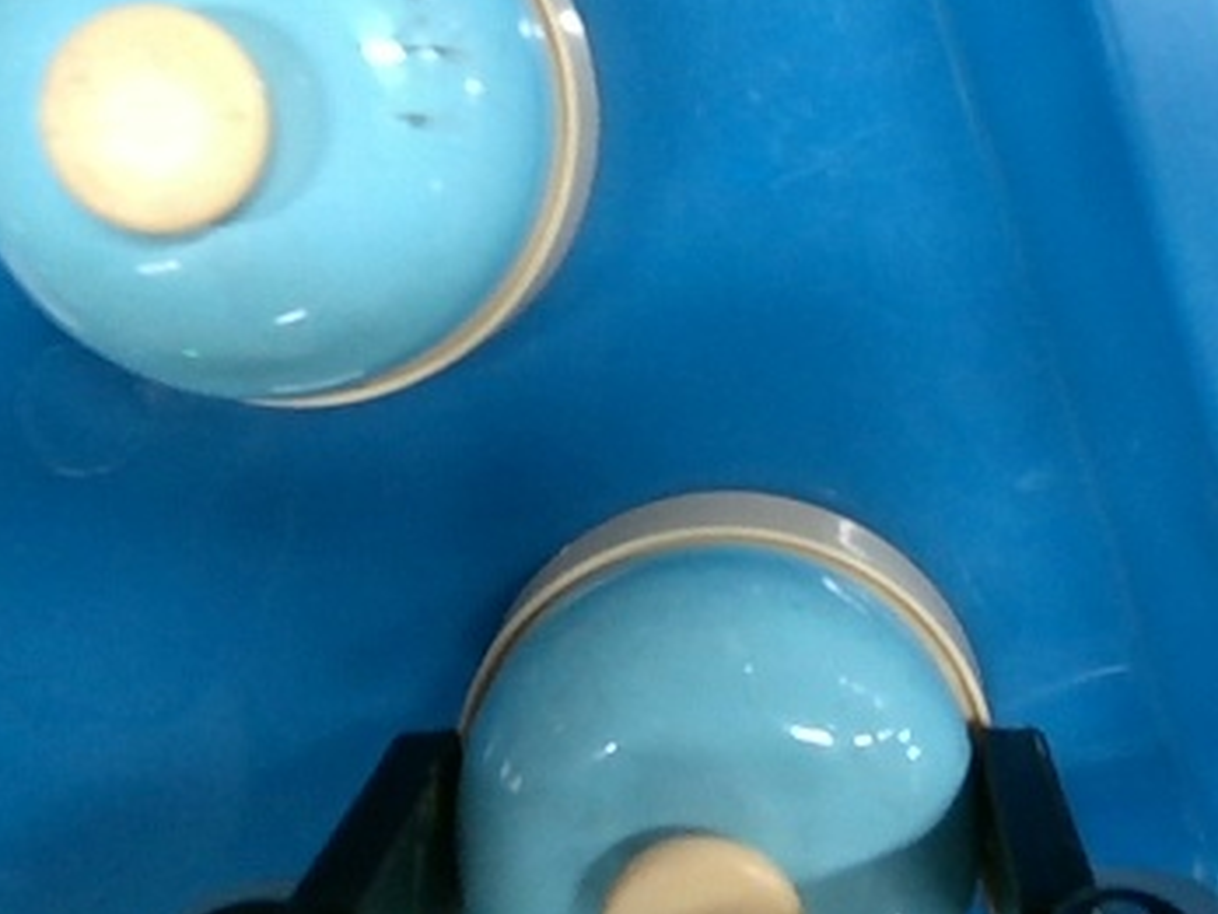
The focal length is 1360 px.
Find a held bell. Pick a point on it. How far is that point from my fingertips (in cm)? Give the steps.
Where the fingertips would meet: pixel (716, 789), depth ≈ 16.4 cm
Held bell: pixel (712, 800), depth ≈ 13.0 cm
Ahead = object depth - fingertip depth = 13.0 - 16.4 = -3.4 cm
Right of the fingertips ≈ 0.2 cm
Down from the fingertips ≈ -1.1 cm
Distance = √(ahead² + right² + down²) = √((-3.4)² + 0.2² + (-1.1)²) = 3.6 cm
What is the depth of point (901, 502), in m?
0.165
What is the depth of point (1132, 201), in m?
0.134
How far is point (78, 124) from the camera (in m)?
0.118
